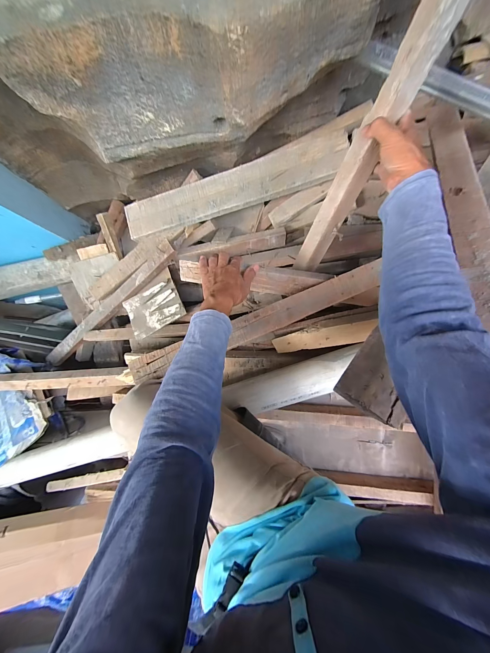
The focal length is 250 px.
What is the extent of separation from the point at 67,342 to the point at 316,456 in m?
1.044

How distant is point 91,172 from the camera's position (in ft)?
2.777

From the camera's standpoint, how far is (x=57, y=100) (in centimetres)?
48.0

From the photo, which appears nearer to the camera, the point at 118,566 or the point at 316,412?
the point at 118,566

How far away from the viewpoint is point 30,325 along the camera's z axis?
112.9 centimetres

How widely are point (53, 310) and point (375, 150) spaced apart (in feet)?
6.234

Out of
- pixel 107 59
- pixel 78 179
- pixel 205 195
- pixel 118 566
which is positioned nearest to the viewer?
pixel 118 566

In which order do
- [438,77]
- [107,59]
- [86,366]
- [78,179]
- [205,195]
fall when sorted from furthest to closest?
[86,366] > [78,179] > [205,195] > [438,77] > [107,59]

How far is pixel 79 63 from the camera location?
429mm

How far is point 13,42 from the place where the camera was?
1.281ft

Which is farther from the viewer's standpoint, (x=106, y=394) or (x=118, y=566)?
(x=106, y=394)

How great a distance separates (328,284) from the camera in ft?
1.710

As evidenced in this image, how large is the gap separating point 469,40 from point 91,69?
0.954 meters

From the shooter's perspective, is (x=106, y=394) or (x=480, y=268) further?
(x=106, y=394)

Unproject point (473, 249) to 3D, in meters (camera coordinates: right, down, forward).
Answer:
(0.359, -0.121, 0.391)

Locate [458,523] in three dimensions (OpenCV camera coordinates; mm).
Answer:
(151, 139, 175)

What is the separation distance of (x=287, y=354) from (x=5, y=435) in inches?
42.08

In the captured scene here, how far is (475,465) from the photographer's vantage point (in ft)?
0.629

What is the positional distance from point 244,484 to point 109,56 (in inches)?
30.76

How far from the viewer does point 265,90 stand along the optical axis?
0.476 metres

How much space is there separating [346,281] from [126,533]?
1.704 feet

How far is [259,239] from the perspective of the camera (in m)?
0.858

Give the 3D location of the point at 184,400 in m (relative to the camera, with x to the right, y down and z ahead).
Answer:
(-0.076, 0.093, 0.312)
